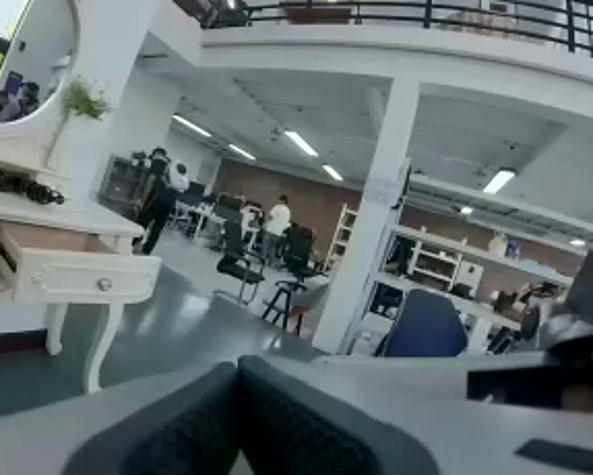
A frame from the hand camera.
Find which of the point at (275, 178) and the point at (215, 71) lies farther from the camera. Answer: the point at (275, 178)
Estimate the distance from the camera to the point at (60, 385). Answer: 3.3ft
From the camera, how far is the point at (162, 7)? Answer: 8.1ft
